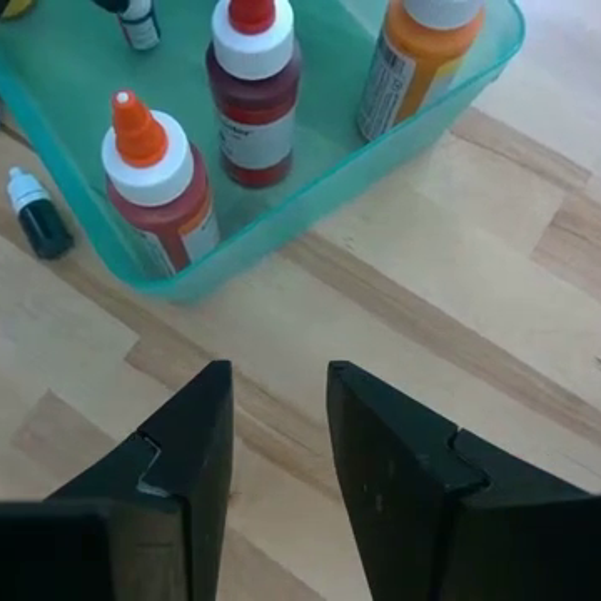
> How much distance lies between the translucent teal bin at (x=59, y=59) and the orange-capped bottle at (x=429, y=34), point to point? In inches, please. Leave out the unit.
7.6
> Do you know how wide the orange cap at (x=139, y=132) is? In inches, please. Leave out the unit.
0.5
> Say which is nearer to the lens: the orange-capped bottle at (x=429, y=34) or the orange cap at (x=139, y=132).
orange cap
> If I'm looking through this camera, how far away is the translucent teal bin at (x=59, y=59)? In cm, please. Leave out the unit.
28.9
